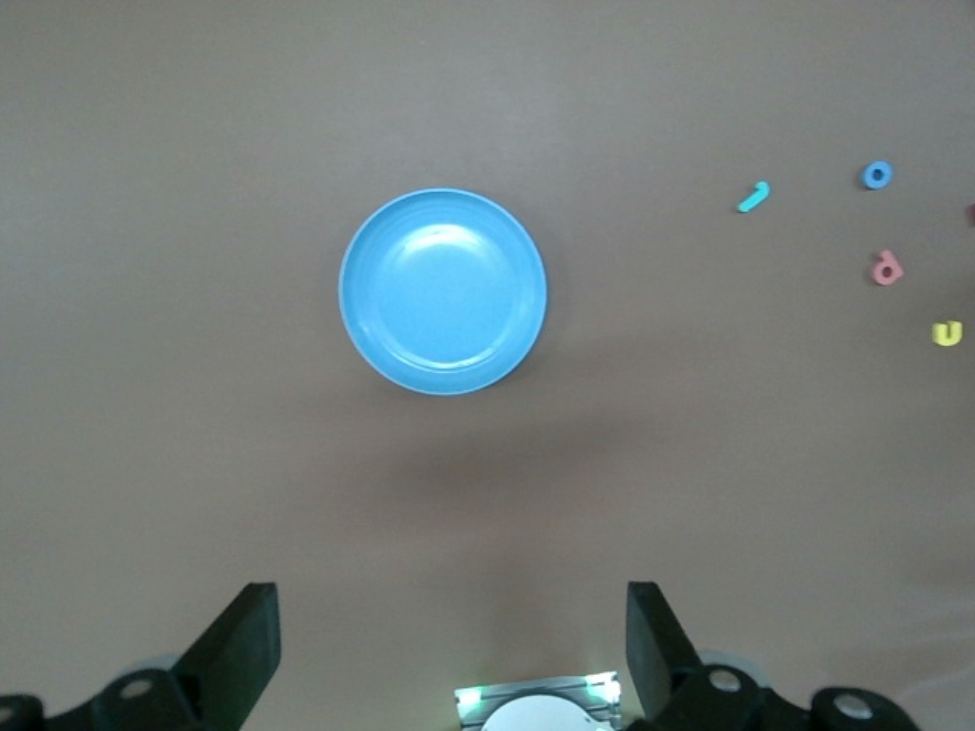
1. How far must the arm move sideways so the gripper is aligned with the blue plate at (442,290), in metres?
left by 0.039 metres
2. vertical distance from gripper axis to the blue plate at (442,290) (tool frame), in metres?
up by 0.106 metres
3. what is distance of the blue plate at (442,290) to the camera
Use metres.
about 0.581 metres
